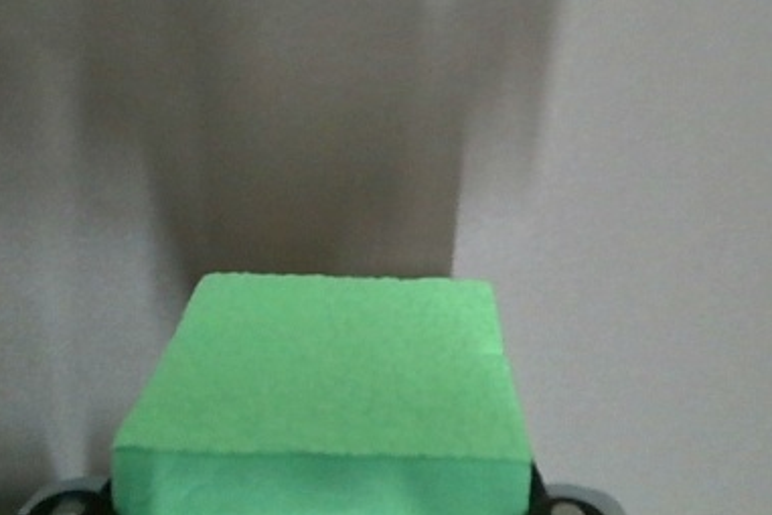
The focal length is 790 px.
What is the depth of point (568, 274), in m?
0.20
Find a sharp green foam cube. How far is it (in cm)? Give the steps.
Pixel: (323, 455)
Edge pixels: (114, 460), (529, 460)
Apparent size = 529 - 114 = 415 px
Actual size ≈ 5.9 cm
Depth = focal length × actual size / apparent size = 790 × 5.9 / 415 = 11.2 cm
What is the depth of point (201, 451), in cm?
10.9
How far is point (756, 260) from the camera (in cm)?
20.3
